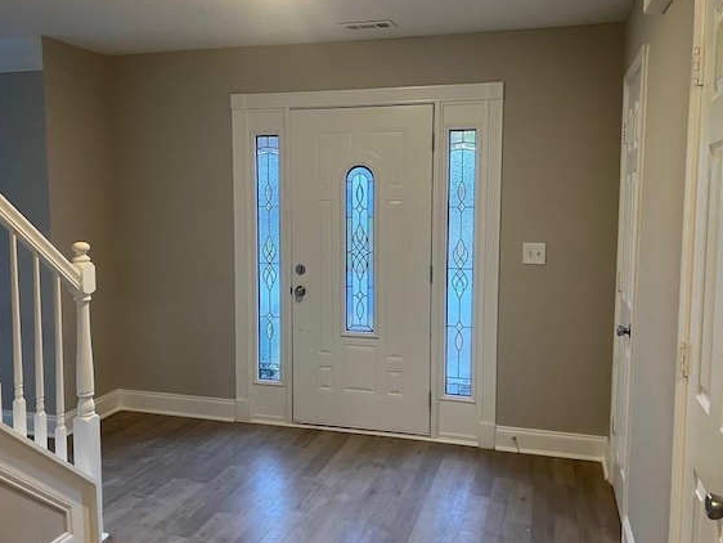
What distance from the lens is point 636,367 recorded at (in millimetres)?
2627

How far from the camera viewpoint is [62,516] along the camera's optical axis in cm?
256

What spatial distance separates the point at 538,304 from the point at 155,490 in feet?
7.45

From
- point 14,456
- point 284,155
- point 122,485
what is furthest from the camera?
point 284,155

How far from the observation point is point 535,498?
3.20m

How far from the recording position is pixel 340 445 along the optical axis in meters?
3.86

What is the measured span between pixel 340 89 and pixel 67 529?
105 inches

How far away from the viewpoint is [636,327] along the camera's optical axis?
2617 mm

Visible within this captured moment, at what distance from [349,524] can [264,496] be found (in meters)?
0.50

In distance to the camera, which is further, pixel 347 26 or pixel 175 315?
pixel 175 315

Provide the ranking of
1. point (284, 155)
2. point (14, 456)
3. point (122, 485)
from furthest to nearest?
point (284, 155)
point (122, 485)
point (14, 456)

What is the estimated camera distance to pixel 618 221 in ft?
11.4

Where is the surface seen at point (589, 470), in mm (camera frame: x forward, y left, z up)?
(3543, -1234, -1075)

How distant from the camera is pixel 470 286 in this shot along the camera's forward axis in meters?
3.80

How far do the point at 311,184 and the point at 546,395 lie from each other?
1.85 m

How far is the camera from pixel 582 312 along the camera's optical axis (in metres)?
3.62

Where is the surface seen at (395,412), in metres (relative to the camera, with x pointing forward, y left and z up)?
(4.02, -0.21, -0.87)

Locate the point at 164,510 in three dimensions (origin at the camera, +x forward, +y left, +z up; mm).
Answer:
(3054, 930, -1124)

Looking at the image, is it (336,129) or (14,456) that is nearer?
(14,456)

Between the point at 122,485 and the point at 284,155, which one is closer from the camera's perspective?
the point at 122,485

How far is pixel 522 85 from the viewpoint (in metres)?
3.58

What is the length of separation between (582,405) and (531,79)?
6.03 feet

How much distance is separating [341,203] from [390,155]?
1.36 feet
